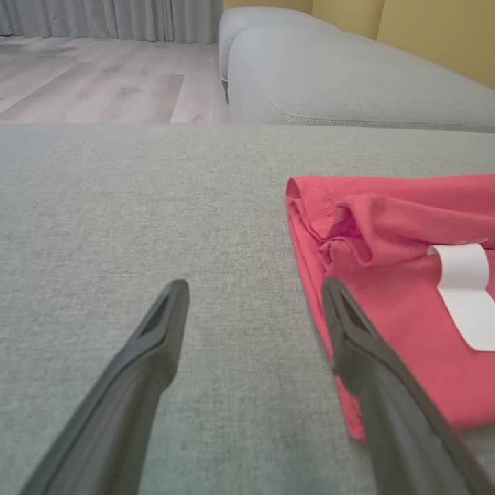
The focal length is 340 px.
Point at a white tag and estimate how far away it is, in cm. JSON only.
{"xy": [471, 306], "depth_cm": 15.8}
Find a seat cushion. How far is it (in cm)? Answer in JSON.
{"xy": [315, 78], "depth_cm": 62.6}
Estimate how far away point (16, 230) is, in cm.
19.2
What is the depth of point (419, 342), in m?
0.144
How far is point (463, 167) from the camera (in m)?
0.279
